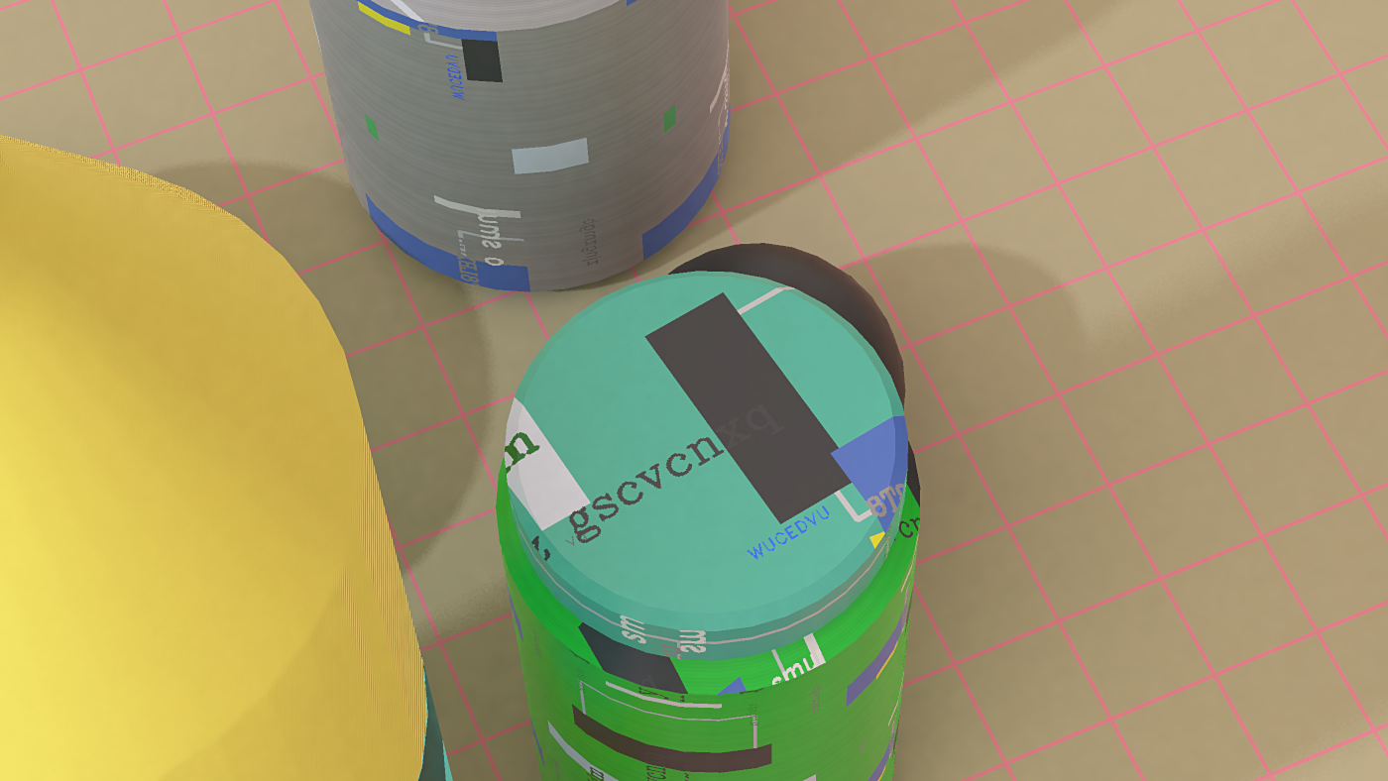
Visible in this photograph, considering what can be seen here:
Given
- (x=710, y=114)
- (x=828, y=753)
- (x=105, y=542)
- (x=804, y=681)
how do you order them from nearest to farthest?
(x=105, y=542) < (x=804, y=681) < (x=828, y=753) < (x=710, y=114)

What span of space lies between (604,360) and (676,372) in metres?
0.011

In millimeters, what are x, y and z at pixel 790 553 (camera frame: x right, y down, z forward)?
(14, 24, 459)

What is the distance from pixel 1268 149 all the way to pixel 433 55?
191 millimetres

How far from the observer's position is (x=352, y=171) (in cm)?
63.3

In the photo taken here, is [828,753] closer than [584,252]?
Yes

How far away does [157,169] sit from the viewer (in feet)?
2.143

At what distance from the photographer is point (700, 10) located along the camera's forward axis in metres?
0.580

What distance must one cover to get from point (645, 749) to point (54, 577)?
0.607 ft

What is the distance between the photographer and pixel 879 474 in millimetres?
465

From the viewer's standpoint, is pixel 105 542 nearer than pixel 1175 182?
Yes

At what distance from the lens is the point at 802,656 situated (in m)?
0.471

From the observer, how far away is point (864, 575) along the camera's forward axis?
0.465 meters

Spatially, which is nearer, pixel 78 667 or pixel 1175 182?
pixel 78 667

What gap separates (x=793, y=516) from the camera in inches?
18.19

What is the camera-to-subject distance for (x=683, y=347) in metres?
0.476

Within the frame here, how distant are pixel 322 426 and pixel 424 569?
0.257m

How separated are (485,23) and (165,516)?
233 mm

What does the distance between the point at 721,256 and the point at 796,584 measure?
0.138 metres

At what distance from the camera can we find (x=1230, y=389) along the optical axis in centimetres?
62.4

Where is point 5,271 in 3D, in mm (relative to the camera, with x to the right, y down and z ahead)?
(-68, -12, 308)

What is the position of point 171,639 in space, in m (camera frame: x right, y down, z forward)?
(-0.057, 0.027, 0.335)

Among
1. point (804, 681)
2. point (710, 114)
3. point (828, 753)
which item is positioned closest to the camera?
point (804, 681)
